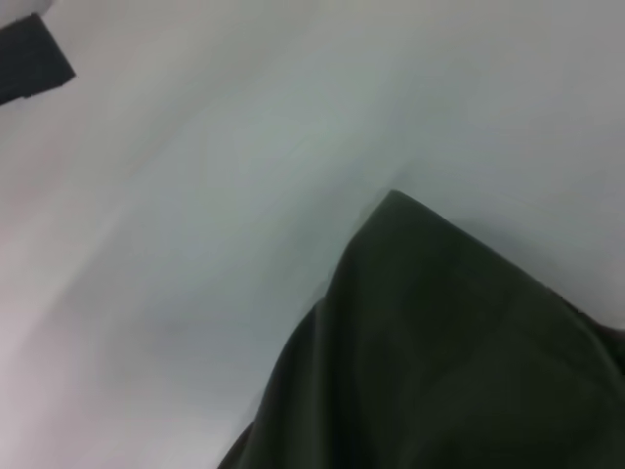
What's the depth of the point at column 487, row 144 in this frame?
33.3 cm
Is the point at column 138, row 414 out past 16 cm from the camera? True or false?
true
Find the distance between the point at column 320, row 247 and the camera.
34.7 cm
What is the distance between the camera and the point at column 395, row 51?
39.3 cm
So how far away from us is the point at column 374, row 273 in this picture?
27.7 cm
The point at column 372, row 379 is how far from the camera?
25.5 cm
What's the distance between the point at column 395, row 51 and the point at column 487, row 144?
10.3 cm
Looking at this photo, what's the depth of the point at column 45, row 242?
46.5 cm
